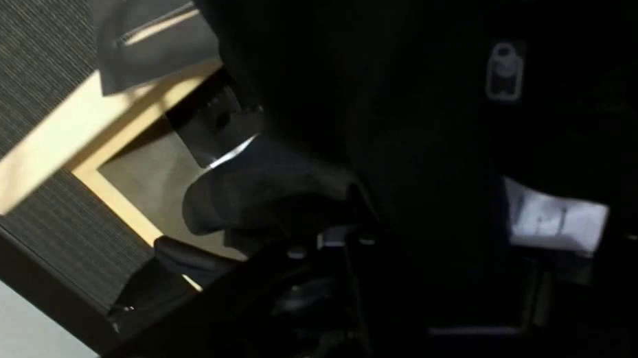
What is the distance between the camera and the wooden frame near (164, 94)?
The distance from the camera to the wooden frame near (164, 94) comes out to 22.7 cm.
